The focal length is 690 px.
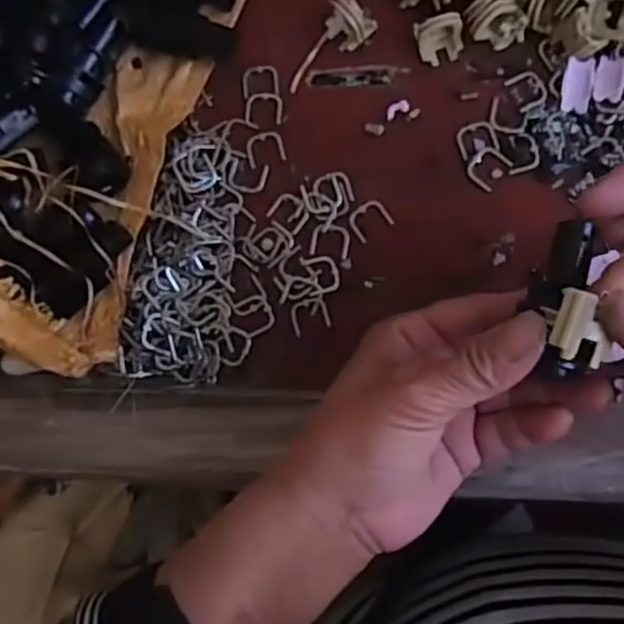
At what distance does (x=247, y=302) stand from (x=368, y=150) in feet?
0.32

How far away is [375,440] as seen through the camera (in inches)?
8.98

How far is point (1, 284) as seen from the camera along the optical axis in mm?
309

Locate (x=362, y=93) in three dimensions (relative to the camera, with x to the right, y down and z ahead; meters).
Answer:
(0.026, -0.109, 0.342)

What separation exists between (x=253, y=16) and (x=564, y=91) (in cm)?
16.1

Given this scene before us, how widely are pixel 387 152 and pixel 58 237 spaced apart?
167 mm

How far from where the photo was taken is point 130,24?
352mm

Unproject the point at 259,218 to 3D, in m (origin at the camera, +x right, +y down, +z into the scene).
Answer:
(-0.026, -0.047, 0.344)

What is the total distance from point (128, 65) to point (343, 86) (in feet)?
0.37

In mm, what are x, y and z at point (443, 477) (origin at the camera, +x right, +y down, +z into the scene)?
(50, 63, 260)

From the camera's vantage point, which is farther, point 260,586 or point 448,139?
point 448,139

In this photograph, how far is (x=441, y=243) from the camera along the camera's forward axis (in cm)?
33.1

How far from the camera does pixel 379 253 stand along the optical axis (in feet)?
1.10

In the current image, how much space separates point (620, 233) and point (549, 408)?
6.6 centimetres

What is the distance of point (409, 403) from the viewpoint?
0.742 feet

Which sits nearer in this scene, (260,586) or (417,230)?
(260,586)

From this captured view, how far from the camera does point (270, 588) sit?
9.44 inches

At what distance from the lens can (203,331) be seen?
1.109 feet

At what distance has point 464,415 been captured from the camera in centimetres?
26.2

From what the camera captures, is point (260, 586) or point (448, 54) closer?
point (260, 586)

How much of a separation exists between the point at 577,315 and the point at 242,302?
0.18 m
